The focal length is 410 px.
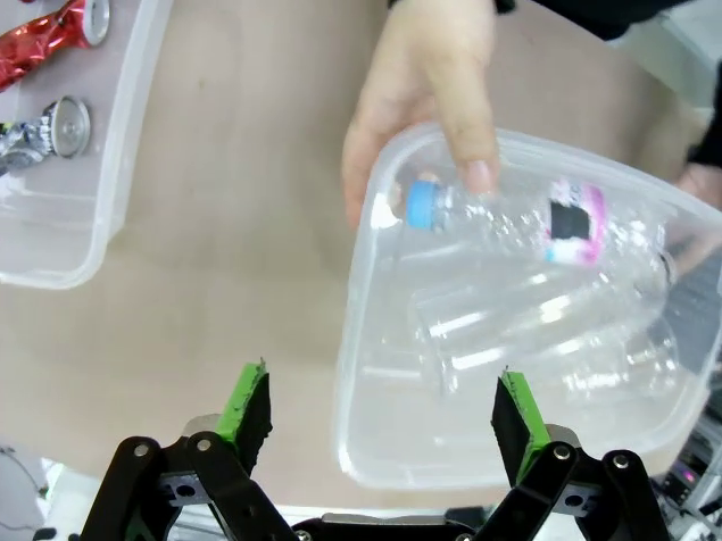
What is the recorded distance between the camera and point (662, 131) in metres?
0.386

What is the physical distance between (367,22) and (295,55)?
0.069 metres

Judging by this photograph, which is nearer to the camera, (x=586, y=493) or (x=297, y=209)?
(x=586, y=493)

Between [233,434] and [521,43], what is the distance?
398 mm

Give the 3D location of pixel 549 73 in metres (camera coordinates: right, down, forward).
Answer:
(0.186, -0.195, 0.346)

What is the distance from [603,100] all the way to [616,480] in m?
0.417

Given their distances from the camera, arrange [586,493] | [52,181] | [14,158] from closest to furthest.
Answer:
[586,493]
[14,158]
[52,181]

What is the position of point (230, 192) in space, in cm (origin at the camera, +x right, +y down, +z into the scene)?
(-10.9, -6.5, 32.8)

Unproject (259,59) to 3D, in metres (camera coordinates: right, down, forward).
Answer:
(-0.083, -0.174, 0.303)

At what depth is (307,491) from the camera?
42.3 cm

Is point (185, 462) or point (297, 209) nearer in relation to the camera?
point (185, 462)

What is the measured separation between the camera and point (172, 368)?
0.358 metres

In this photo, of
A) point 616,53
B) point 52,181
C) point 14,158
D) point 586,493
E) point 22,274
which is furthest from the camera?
point 616,53

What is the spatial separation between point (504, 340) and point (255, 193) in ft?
0.813

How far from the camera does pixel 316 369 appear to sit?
0.383 metres

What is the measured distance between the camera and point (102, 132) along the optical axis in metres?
0.292

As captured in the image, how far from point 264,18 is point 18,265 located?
32.4cm

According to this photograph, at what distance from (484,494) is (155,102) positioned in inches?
22.94

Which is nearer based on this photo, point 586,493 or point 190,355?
point 586,493

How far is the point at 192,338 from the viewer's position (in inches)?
13.94

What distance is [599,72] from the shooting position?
1.161ft

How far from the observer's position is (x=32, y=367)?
32.8 cm

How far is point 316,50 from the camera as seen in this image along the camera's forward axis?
30.9 centimetres
